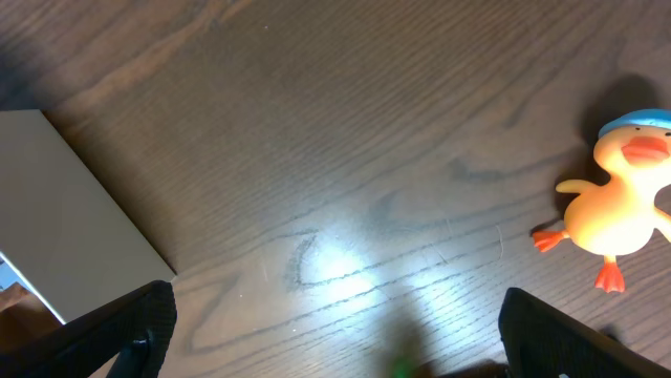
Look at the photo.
What's the spacing between the jaw tips and the duck at (613, 216) in mm?
Answer:
Around 235 millimetres.
